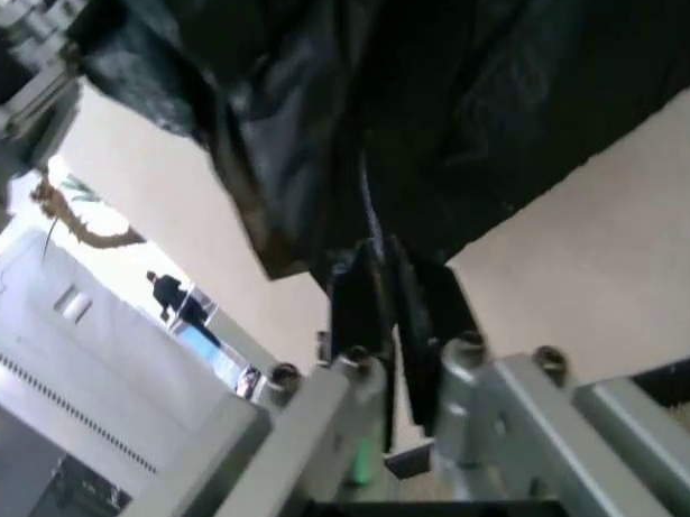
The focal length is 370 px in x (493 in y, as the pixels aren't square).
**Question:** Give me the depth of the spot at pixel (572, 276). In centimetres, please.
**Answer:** approx. 42.8 cm

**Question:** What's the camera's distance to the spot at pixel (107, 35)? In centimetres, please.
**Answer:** approx. 19.7 cm

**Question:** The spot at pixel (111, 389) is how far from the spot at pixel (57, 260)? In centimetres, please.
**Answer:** approx. 34.9 cm

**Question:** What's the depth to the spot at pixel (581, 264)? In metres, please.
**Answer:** approx. 0.416 m

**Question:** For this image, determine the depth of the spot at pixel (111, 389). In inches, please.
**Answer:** approx. 43.4 in

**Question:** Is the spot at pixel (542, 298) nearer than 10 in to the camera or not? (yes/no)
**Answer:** no

